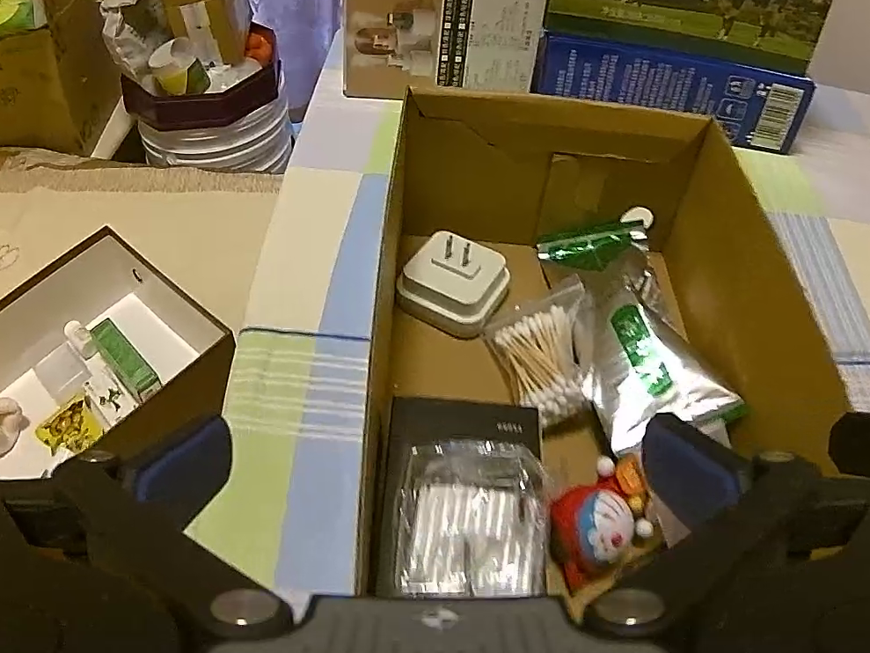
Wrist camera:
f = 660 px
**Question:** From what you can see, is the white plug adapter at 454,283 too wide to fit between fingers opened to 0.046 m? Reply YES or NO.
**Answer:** YES

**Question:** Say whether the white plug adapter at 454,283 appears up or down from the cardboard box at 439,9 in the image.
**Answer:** down

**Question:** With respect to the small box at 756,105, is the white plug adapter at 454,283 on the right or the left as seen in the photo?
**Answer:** left

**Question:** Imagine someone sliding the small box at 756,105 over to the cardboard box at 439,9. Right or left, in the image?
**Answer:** left

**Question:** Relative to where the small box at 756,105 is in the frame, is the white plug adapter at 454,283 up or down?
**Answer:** down

